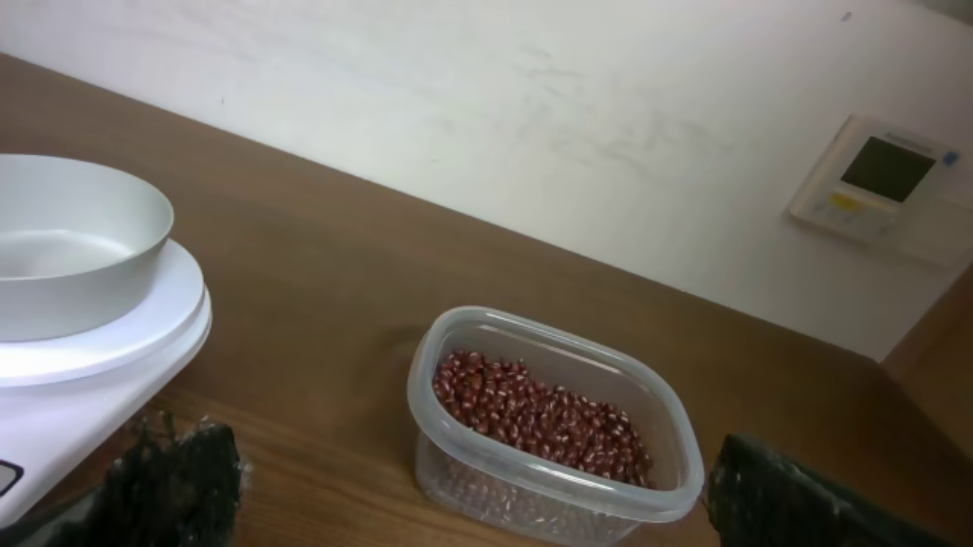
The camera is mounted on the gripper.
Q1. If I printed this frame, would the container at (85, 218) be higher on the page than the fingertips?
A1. Yes.

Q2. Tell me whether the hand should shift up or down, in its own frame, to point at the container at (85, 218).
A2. Down.

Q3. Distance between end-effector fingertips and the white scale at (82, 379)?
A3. ~0.245 m.

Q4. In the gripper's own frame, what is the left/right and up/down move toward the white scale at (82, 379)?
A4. Left 0.197 m / down 0.076 m.

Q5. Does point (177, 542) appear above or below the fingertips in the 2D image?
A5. Below.

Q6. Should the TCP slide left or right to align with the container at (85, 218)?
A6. Left.

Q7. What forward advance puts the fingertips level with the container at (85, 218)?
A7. ~0.206 m.

